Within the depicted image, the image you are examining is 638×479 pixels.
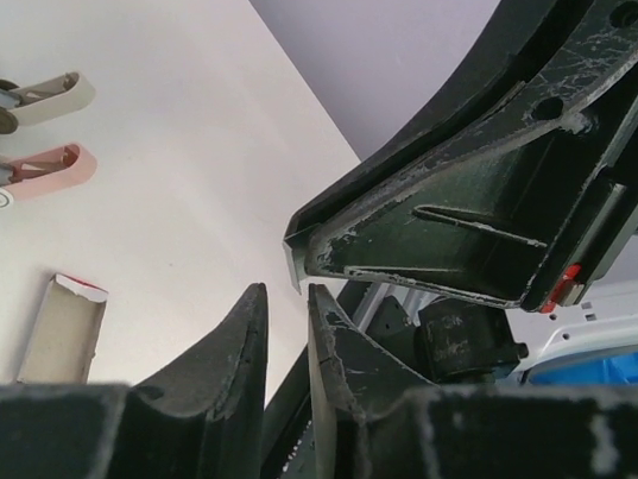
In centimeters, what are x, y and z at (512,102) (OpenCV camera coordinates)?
(5.7, -4.0, 15.3)

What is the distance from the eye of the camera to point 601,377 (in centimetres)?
75.8

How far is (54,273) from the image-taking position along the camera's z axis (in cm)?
32.8

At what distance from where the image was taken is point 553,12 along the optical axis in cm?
16.0

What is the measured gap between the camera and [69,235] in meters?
0.347

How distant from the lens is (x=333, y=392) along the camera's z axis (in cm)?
7.4

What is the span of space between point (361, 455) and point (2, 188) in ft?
1.062

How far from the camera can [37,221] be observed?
1.096 ft

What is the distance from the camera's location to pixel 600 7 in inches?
5.92

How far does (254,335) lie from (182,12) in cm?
53.7

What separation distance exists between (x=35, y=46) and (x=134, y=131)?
0.097 metres

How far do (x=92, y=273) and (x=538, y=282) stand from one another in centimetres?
29.1

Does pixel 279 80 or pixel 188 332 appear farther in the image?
pixel 279 80

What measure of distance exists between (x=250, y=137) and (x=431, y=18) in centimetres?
29.3

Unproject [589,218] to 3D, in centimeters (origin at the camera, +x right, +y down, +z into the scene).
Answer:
(8.4, -0.7, 16.3)

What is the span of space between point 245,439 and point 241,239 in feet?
1.318

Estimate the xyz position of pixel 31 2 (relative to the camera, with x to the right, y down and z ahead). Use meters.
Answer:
(-0.234, -0.193, 0.402)

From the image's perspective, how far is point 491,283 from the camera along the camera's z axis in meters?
0.178

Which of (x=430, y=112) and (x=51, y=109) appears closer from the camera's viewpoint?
(x=430, y=112)

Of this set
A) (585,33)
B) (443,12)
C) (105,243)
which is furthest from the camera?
(443,12)

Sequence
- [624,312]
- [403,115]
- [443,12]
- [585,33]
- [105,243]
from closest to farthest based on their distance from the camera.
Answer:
[585,33] < [105,243] < [624,312] < [443,12] < [403,115]

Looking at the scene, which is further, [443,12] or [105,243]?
[443,12]

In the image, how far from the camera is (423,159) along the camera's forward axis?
150 mm
